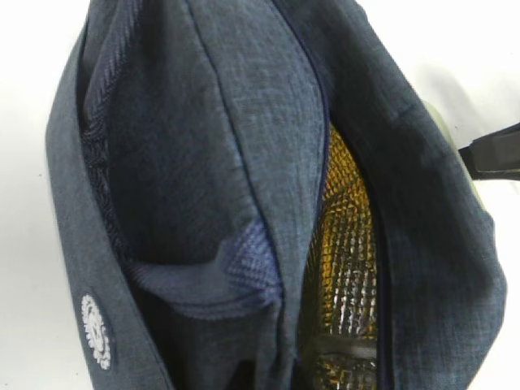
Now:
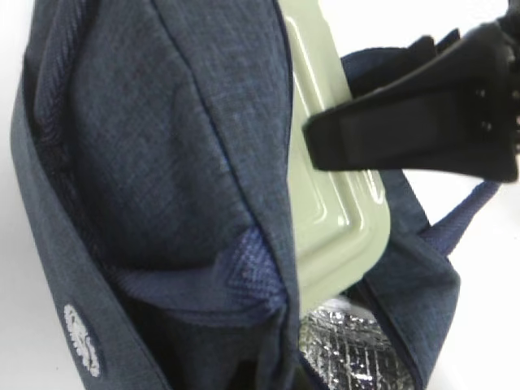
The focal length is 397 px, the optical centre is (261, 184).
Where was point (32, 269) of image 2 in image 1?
[54, 277]
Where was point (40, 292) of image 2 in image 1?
[61, 300]
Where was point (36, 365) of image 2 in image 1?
[57, 372]
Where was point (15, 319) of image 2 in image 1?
[38, 327]
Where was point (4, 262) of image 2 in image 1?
[27, 271]
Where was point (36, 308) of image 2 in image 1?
[57, 316]
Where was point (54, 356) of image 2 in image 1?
[74, 363]
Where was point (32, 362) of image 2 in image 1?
[53, 370]
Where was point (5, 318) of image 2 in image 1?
[27, 326]
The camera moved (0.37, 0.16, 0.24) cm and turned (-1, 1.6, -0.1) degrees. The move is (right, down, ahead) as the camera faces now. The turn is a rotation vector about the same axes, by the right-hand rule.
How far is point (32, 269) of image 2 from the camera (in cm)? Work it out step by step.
Match in image 1: (54, 277)
Lens distortion: small
Without the rotation = (54, 277) rotated by (1, -1.6, 0.1) degrees = (40, 271)
Parallax in x = 40 - 32 = 8 px, too small to triangulate
Depth ~ 24.7 cm
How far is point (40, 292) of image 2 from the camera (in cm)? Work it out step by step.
Match in image 1: (61, 300)
Lens distortion: small
Without the rotation = (61, 300) rotated by (1, -1.6, 0.1) degrees = (48, 294)
Parallax in x = 48 - 40 = 8 px, too small to triangulate
Depth ~ 24.6 cm
